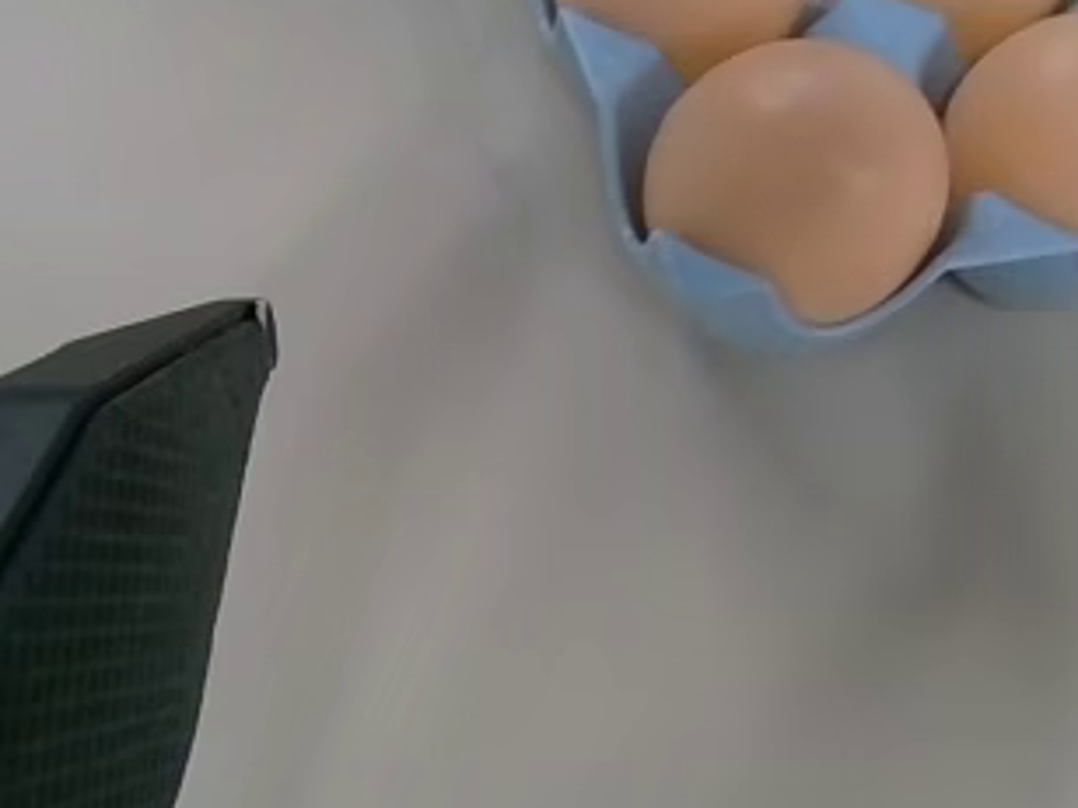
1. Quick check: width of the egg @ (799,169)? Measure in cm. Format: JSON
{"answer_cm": 4.0}
